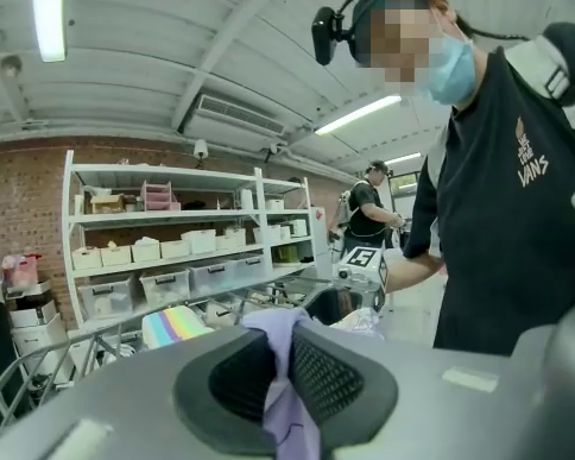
**Question:** Is it the case that the point at column 164, row 234 lies farther from the camera than the point at column 385, row 108?
**Answer:** No.

**Question:** The point at column 335, row 162 and the point at column 259, row 156: which is further from the camera?
**Answer:** The point at column 335, row 162.

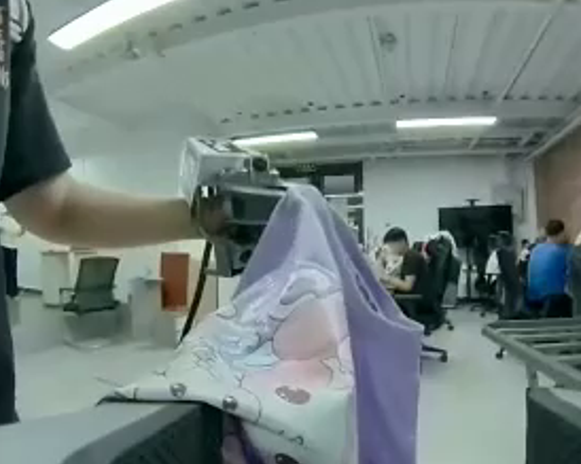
**Question:** Is it the case that the point at column 111, row 83 lies farther from the camera than the point at column 141, row 1?
**Answer:** Yes.

**Question:** The point at column 191, row 257 and the point at column 124, row 28: which is further from the camera?
**Answer:** The point at column 191, row 257.

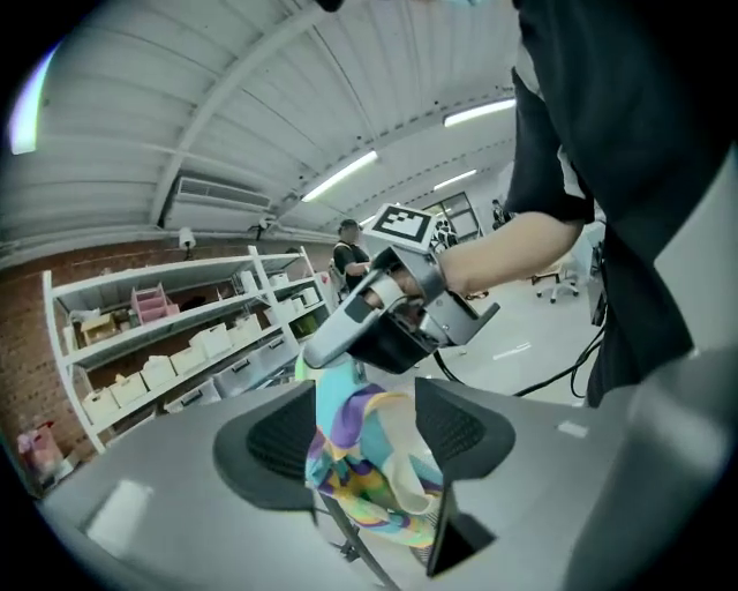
**Question:** Is it the case that the point at column 412, row 142 lies farther from the camera than the point at column 404, row 321?
**Answer:** Yes.

**Question:** The point at column 392, row 274 and the point at column 351, row 137: which is further from the camera?
**Answer:** The point at column 351, row 137.

